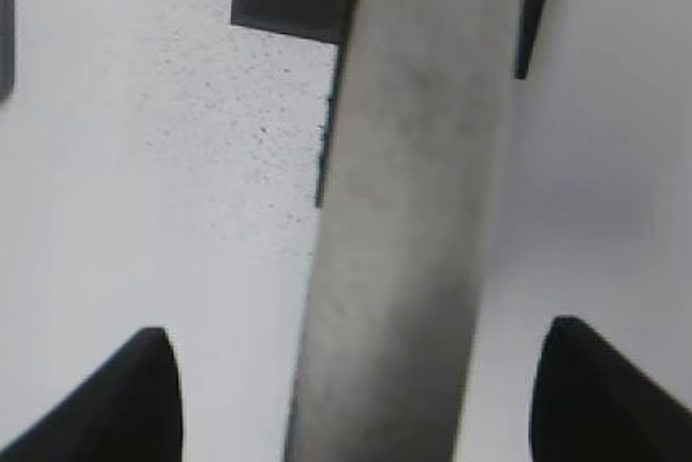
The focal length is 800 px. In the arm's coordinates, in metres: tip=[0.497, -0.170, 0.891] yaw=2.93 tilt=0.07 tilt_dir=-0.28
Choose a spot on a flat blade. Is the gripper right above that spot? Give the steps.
Flat blade: at (406, 236)
Spot straight below the gripper: (360, 389)
Gap right in the image ~ 0.007 m
Gap up in the image ~ 0.039 m
Image right, in the arm's axes = (cos(yaw), sin(yaw)) = (cos(2.93), sin(2.93)) = (-0.978, 0.210)
Image up, in the arm's axes = (-sin(yaw), cos(yaw)) = (-0.210, -0.978)
Move = gap right * image right + gap up * image up = 0.007 * (-0.978, 0.210) + 0.039 * (-0.210, -0.978) = (-0.015, -0.037) m
New position = tip + move = (0.497, -0.170) + (-0.015, -0.037) = (0.482, -0.207) m
Length of the move = sqrt((-0.015)**2 + (-0.037)**2) = 0.040 m
Lined up (within 0.02 m)? 0.040 >= 0.02, so no
